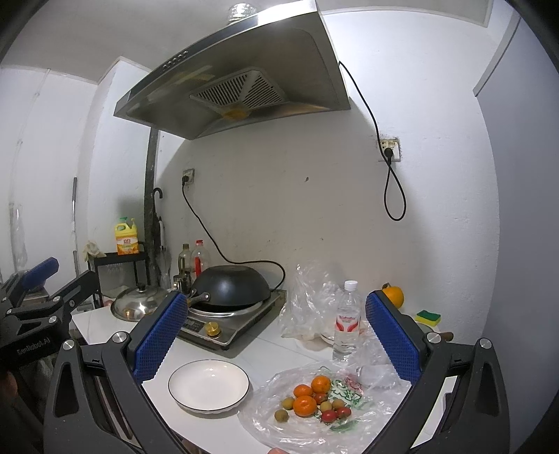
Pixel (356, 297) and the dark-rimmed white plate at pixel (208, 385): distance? 40 centimeters
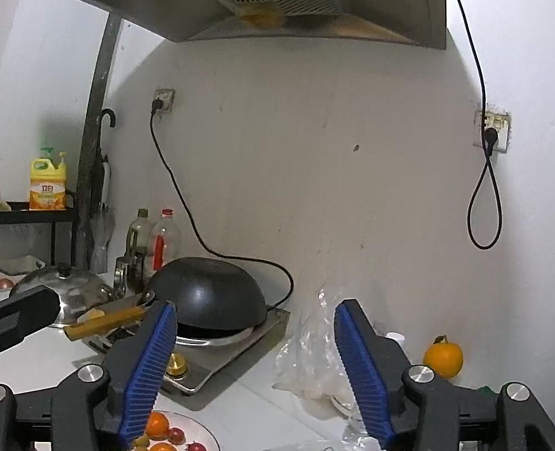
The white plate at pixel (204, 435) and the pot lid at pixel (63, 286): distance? 57 centimeters
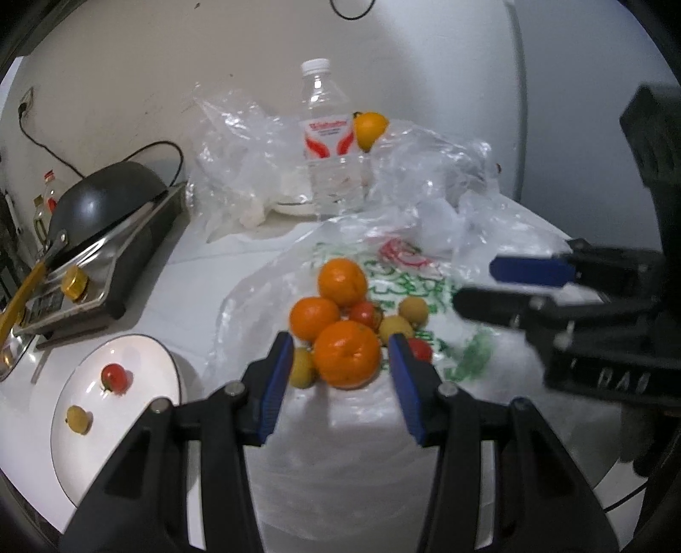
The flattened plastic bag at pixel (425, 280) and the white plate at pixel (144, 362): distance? 27 centimeters
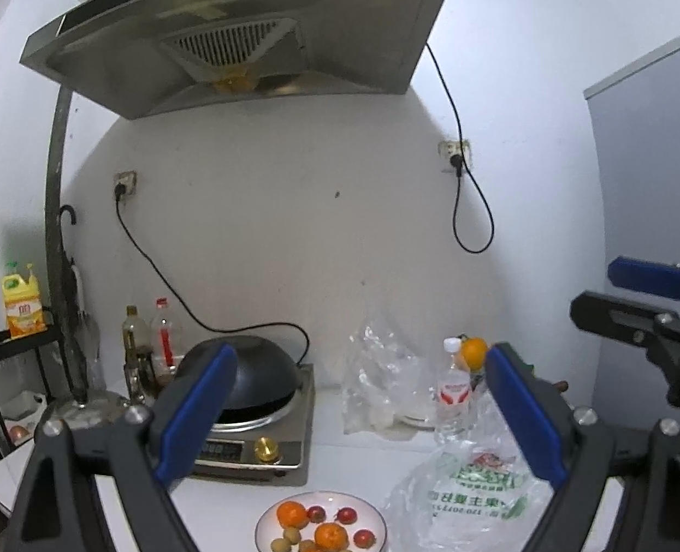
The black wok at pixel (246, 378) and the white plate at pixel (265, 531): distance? 33 centimeters
